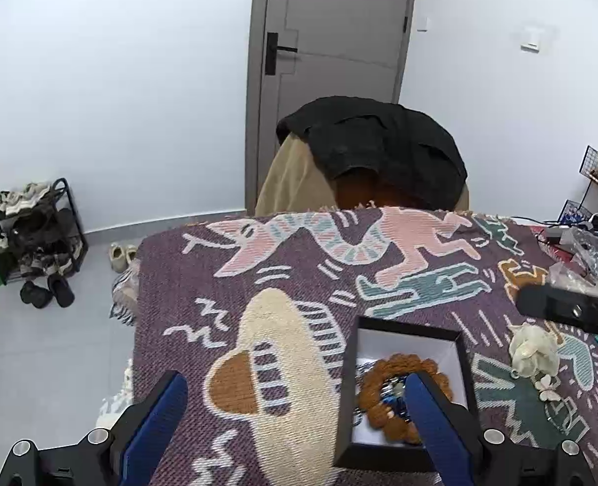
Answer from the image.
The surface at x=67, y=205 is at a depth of 52.6 inches.
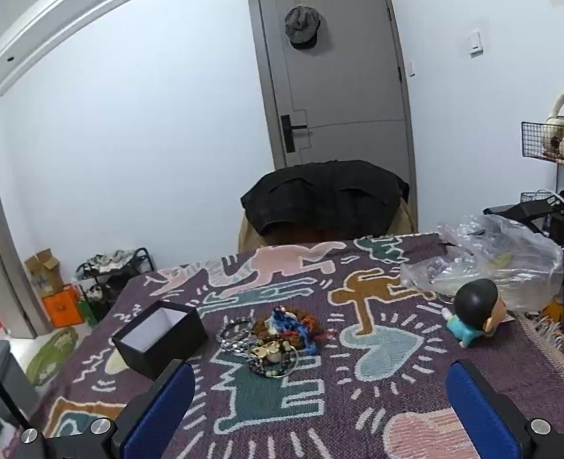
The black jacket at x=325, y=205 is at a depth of 34.1 inches.
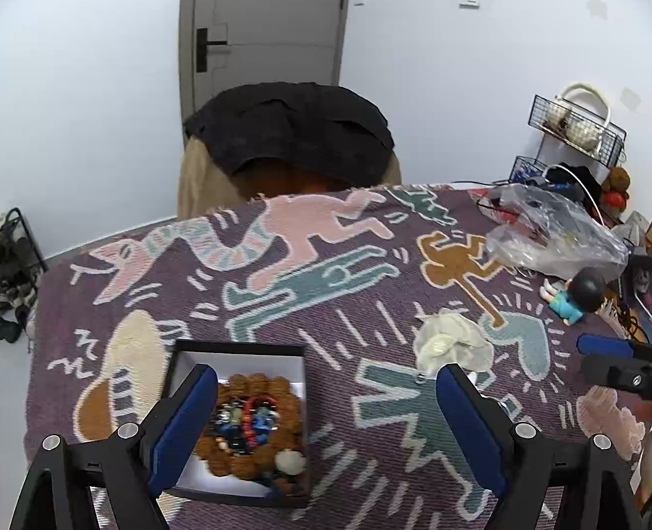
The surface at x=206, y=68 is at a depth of 46.7 inches.
